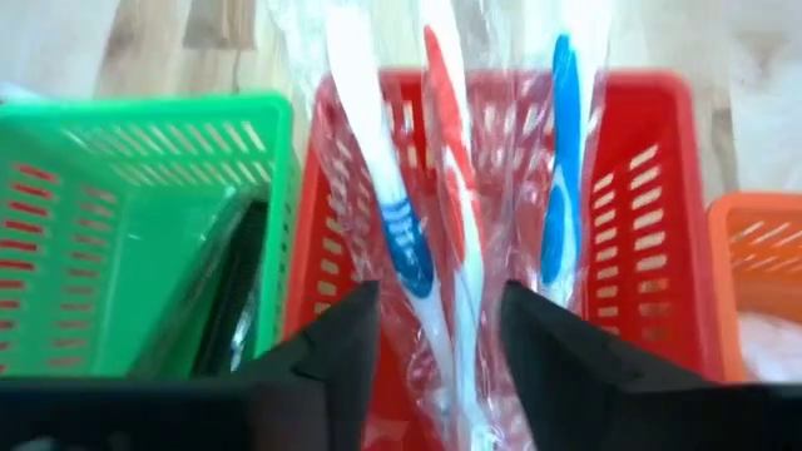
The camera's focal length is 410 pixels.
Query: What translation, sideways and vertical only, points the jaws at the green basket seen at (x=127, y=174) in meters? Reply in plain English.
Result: Move 0.129 m left and 0.016 m up to align with the green basket seen at (x=127, y=174).
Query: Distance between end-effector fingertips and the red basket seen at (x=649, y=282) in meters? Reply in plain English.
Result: Around 0.068 m to the red basket seen at (x=649, y=282).
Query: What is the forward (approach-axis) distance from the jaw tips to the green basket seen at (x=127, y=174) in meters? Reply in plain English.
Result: That'd be 0.075 m.
